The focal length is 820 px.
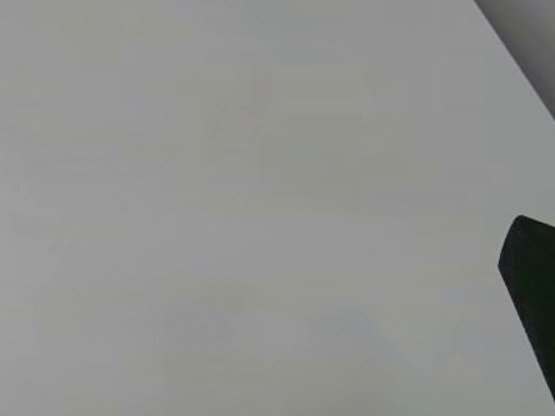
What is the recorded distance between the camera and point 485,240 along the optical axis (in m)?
0.384

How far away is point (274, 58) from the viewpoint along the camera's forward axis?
0.496 m

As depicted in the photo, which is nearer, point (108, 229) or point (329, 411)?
point (329, 411)

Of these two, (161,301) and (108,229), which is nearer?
(161,301)

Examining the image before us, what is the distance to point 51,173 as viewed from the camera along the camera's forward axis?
1.205ft

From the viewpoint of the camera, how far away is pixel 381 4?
581 mm

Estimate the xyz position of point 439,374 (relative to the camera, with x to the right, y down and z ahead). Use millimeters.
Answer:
(58, 62, 310)

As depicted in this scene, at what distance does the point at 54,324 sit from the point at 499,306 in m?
0.179

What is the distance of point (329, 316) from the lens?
0.323m

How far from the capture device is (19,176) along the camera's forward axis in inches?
14.22

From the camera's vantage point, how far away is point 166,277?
324 millimetres

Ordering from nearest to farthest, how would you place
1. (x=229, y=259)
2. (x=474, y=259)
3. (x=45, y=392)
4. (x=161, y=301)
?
1. (x=45, y=392)
2. (x=161, y=301)
3. (x=229, y=259)
4. (x=474, y=259)

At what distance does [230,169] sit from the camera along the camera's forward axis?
0.394 m

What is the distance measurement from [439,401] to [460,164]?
165 mm

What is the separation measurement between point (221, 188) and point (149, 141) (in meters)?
0.049

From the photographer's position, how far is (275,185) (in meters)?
0.391

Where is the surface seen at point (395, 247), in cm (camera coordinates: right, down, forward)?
(4.9, 1.8, 36.7)

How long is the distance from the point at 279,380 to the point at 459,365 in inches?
2.78

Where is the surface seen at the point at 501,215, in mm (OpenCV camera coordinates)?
(101, 5, 402)

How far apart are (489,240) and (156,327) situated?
16.3cm

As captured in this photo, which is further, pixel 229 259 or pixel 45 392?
pixel 229 259

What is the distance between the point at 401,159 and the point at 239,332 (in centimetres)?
15.8

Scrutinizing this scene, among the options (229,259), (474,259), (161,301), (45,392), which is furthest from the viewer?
(474,259)
